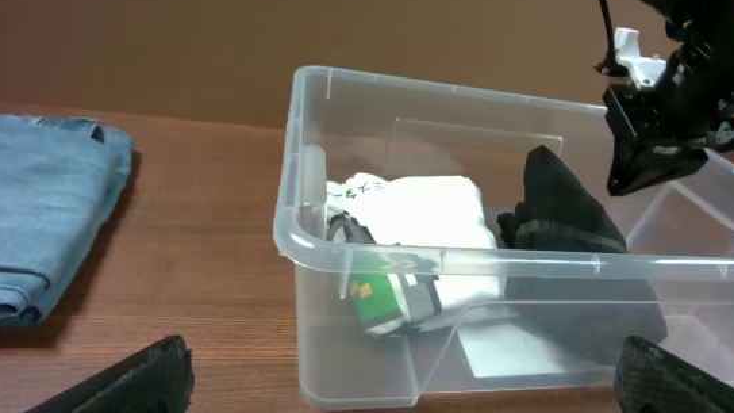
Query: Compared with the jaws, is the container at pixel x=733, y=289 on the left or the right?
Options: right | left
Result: right
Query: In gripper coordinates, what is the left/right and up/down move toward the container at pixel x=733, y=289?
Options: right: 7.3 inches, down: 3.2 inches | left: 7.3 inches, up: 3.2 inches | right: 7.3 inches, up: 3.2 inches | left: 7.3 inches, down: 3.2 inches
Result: right: 7.3 inches, down: 3.2 inches
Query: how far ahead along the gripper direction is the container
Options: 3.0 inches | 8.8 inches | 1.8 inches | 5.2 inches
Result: 5.2 inches
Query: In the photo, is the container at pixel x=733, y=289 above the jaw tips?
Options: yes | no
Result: yes
